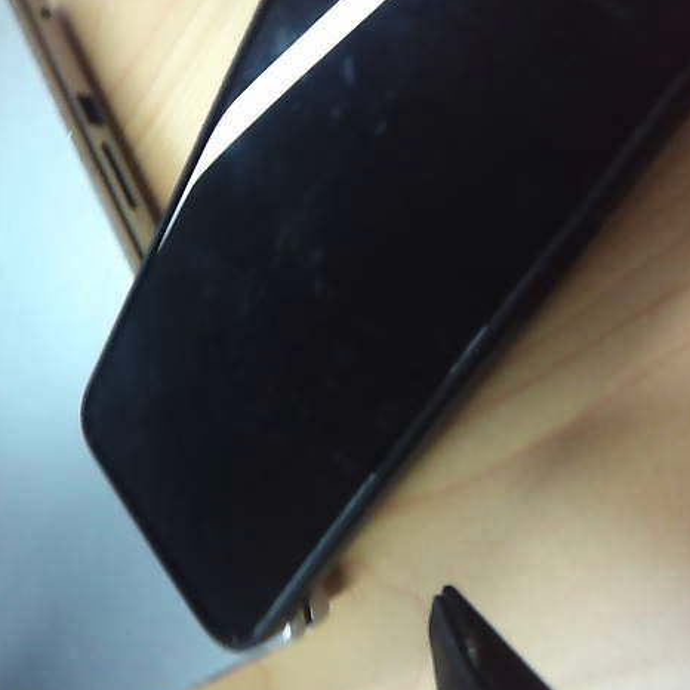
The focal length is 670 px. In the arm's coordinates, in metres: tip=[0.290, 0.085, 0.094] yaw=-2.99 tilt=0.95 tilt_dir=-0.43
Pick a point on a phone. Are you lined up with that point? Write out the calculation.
Phone: pixel (402, 169)
Going straight down, the gripper lands at: (459, 520)
Gap right in the picture ~ -0.007 m
Gap up in the picture ~ 0.069 m
Picture right, in the arm's axes = (cos(yaw), sin(yaw)) = (cos(-2.99), sin(-2.99)) = (-0.989, -0.151)
Picture up, in the arm's axes = (-sin(yaw), cos(yaw)) = (0.151, -0.989)
Move = gap right * picture right + gap up * picture up = -0.007 * (-0.989, -0.151) + 0.069 * (0.151, -0.989) = (0.017, -0.067) m
Goal = tip + move = (0.290, 0.085) + (0.017, -0.067) = (0.307, 0.018) m
Distance to move = sqrt(0.017**2 + (-0.067)**2) = 0.069 m
Lined up (within 0.02 m)? 0.069 >= 0.02, so no
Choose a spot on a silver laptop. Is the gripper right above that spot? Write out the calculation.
Silver laptop: pixel (0, 495)
Going straight down, the gripper lands at: (459, 520)
Gap right in the picture ~ -0.200 m
Gap up in the picture ~ -0.040 m, ignoring height (the point only appears above the landing spot because of the viewpoint)
Picture right, in the arm's axes = (cos(yaw), sin(yaw)) = (cos(-2.99), sin(-2.99)) = (-0.989, -0.151)
Picture up, in the arm's axes = (-sin(yaw), cos(yaw)) = (0.151, -0.989)
Move = gap right * picture right + gap up * picture up = -0.200 * (-0.989, -0.151) + (-0.040) * (0.151, -0.989) = (0.192, 0.070) m
Goal = tip + move = (0.290, 0.085) + (0.192, 0.070) = (0.482, 0.155) m
Distance to move = sqrt(0.192**2 + 0.070**2) = 0.204 m
Lined up (within 0.02 m)? 0.204 >= 0.02, so no
